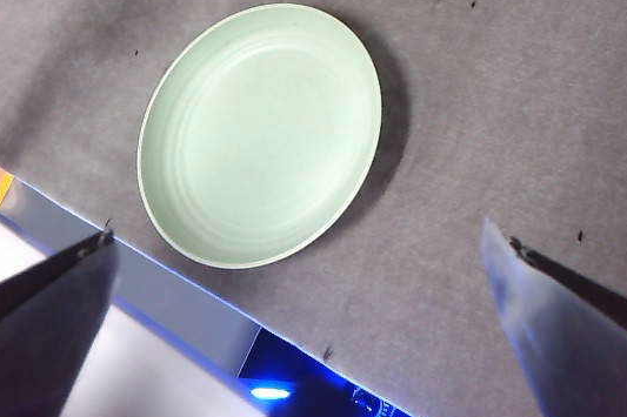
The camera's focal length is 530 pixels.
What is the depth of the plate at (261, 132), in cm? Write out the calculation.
Real size ≈ 19.7 cm
Opposite edges: (171, 245), (346, 27)
Apparent size = √((346 - 171)² + (245 - 27)²) = 280 px
Distance from the camera = focal length · real size / apparent size = 530 · 19.7 / 280 = 37.3 cm
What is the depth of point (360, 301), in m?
0.33
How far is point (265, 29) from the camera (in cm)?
41.3
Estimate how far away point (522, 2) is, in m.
0.35
